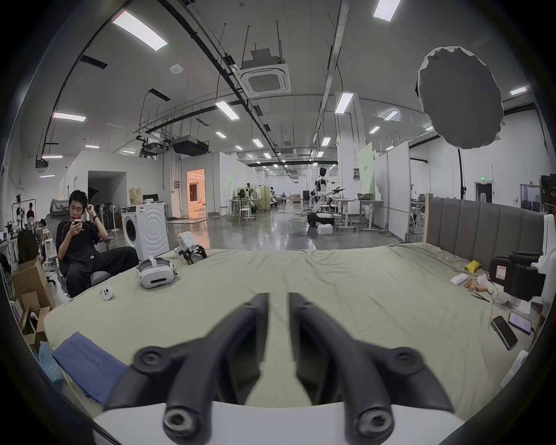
**Question:** Which is the more faraway one, pixel (299, 238) or pixel (293, 152)?
Options: pixel (299, 238) | pixel (293, 152)
**Answer:** pixel (293, 152)

**Question:** What's the z-distance of pixel (181, 123) from the camera?
Options: 5.34 meters | 8.76 meters | 3.26 meters | 1.99 meters
**Answer:** 5.34 meters

**Question:** How far does pixel (207, 121) lie from the point of view of this shot?
Options: 11.10 meters | 5.75 meters | 2.98 meters | 1.54 meters
**Answer:** 5.75 meters

**Question:** What's the camera's distance to pixel (203, 145)?
Options: 3.98 meters | 2.55 meters | 1.63 meters | 6.21 meters
**Answer:** 6.21 meters

